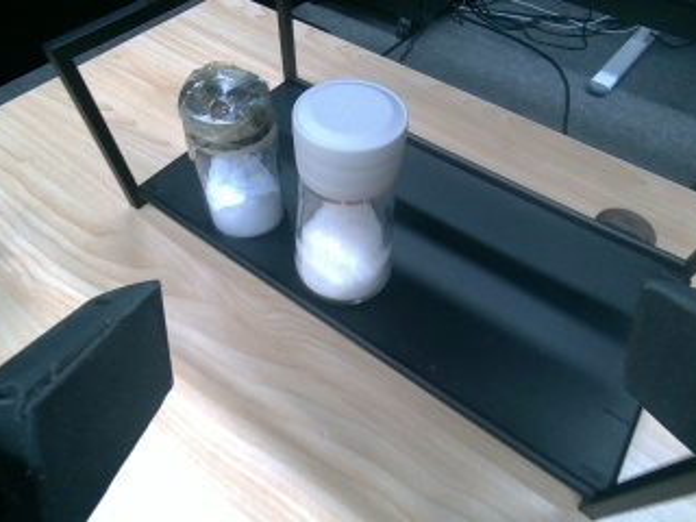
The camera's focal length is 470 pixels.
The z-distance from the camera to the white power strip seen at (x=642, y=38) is 73 inches.
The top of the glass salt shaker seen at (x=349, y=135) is 6 inches above the table.
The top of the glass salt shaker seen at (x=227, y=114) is 5 inches above the table.
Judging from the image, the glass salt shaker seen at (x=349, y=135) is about 6 inches long.
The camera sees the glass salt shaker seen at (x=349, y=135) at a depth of 9 inches.
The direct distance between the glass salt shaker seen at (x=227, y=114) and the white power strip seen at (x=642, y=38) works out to 85 inches.
